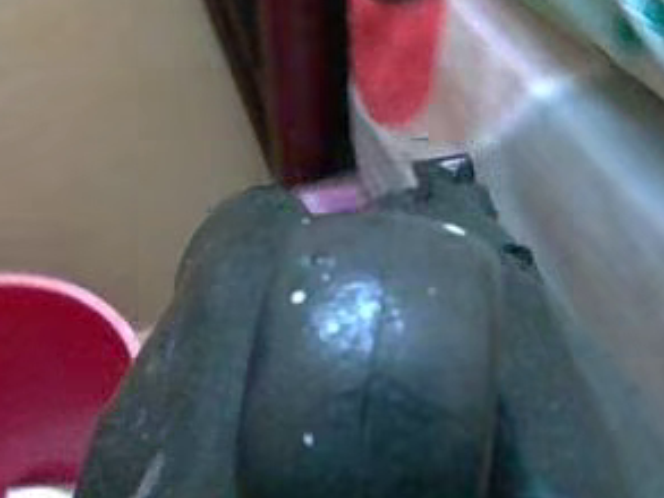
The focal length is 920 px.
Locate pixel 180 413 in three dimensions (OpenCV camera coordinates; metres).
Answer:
(-0.010, 0.011, 0.064)

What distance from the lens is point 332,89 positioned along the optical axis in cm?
65.0

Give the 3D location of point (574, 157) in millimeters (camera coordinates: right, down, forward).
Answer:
(102, -39, 396)

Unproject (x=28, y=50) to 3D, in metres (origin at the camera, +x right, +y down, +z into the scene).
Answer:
(-0.229, -0.150, 0.679)

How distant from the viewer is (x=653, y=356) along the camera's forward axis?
37.8cm

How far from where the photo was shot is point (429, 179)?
0.306 ft

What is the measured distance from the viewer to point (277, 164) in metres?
0.723

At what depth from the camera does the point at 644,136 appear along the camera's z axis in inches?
14.70

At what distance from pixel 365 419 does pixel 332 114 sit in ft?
2.022

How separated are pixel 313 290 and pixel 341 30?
22.64 inches

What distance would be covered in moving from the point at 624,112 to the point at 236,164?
489mm

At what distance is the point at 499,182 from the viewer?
17.51 inches

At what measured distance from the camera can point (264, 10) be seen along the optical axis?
0.619m

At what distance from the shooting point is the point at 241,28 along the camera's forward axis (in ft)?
2.254

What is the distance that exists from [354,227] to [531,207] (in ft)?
1.227

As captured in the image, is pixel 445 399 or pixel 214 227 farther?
pixel 214 227

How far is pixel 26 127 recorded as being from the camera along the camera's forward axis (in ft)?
2.376

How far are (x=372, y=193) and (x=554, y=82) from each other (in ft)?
0.769

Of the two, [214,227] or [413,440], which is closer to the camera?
[413,440]

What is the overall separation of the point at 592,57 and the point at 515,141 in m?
0.051
